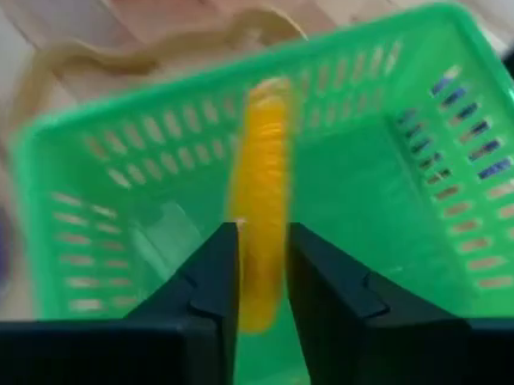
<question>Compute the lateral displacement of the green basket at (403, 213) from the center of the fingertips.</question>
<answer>Right: 6.1 centimetres.</answer>
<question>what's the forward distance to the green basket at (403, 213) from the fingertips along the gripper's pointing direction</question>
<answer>4.9 centimetres.</answer>
